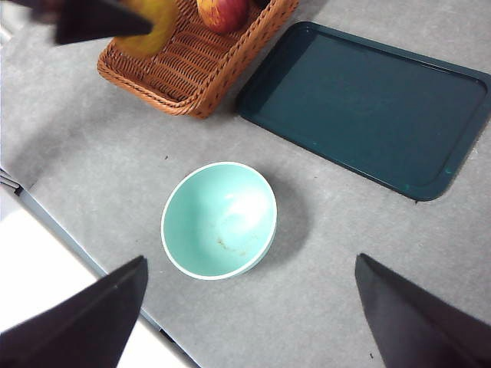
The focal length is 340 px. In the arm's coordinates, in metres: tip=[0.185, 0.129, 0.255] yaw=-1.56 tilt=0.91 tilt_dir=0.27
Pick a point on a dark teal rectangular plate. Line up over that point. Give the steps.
Dark teal rectangular plate: at (369, 107)
Spot straight below the gripper: (329, 330)
Offset right in the image ~ 0.071 m
Offset up in the image ~ 0.232 m
Image right, in the arm's axes = (cos(yaw), sin(yaw)) = (cos(-1.56), sin(-1.56)) = (0.011, -1.000)
Image up, in the arm's axes = (-sin(yaw), cos(yaw)) = (1.000, 0.011)
Move = offset right * image right + offset up * image up = 0.071 * (0.011, -1.000) + 0.232 * (1.000, 0.011) = (0.233, -0.068) m
Goal = tip + move = (0.185, 0.129) + (0.233, -0.068) = (0.418, 0.061) m
Distance to move = sqrt(0.233**2 + (-0.068)**2) = 0.243 m
Lined up already (within 0.02 m)? 0.243 >= 0.02, so no
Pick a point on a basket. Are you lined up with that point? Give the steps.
Basket: at (192, 61)
Spot straight below the gripper: (329, 330)
Offset right in the image ~ -0.153 m
Offset up in the image ~ 0.356 m
Image right, in the arm's axes = (cos(yaw), sin(yaw)) = (cos(-1.56), sin(-1.56)) = (0.011, -1.000)
Image up, in the arm's axes = (-sin(yaw), cos(yaw)) = (1.000, 0.011)
Move = offset right * image right + offset up * image up = -0.153 * (0.011, -1.000) + 0.356 * (1.000, 0.011) = (0.354, 0.157) m
Goal = tip + move = (0.185, 0.129) + (0.354, 0.157) = (0.539, 0.286) m
Distance to move = sqrt(0.354**2 + 0.157**2) = 0.387 m
Lined up (within 0.02 m)? 0.387 >= 0.02, so no
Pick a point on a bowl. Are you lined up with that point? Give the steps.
Bowl: at (218, 221)
Spot straight below the gripper: (329, 330)
Offset right in the image ~ -0.112 m
Offset up in the image ~ 0.116 m
Image right, in the arm's axes = (cos(yaw), sin(yaw)) = (cos(-1.56), sin(-1.56)) = (0.011, -1.000)
Image up, in the arm's axes = (-sin(yaw), cos(yaw)) = (1.000, 0.011)
Move = offset right * image right + offset up * image up = -0.112 * (0.011, -1.000) + 0.116 * (1.000, 0.011) = (0.115, 0.113) m
Goal = tip + move = (0.185, 0.129) + (0.115, 0.113) = (0.300, 0.242) m
Distance to move = sqrt(0.115**2 + 0.113**2) = 0.161 m
Lined up (within 0.02 m)? 0.161 >= 0.02, so no
